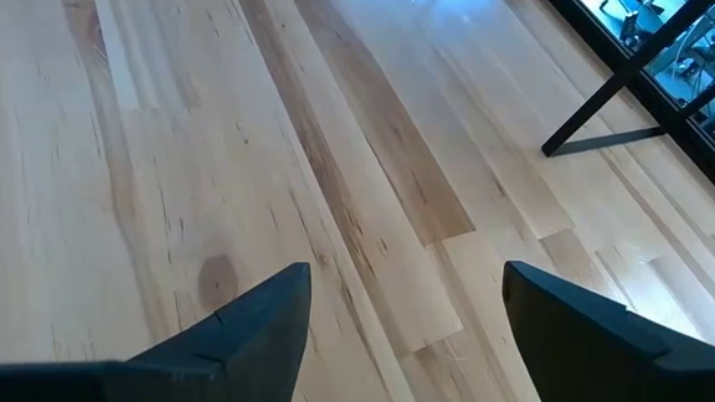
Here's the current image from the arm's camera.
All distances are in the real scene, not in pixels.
Q1. Distance between the spot at (540, 179) and the spot at (11, 101) please
A1. Around 32.0cm

Q2. Of the spot at (11, 101) and the spot at (29, 223), which is a longer way from the camera?
A2. The spot at (11, 101)

Q3. Along the optical axis, what's the offset from the spot at (523, 398) to the spot at (661, 149)?
A3. Around 19.5cm

Q4. Along the viewing direction, how far away is the spot at (540, 179)?
A4. Around 29.9cm

Q5. Can you tell how far the spot at (706, 345) is from the camera?
A5. Around 6.1cm

Q6. Depth estimate for the spot at (366, 398), please.
A6. Around 17.3cm

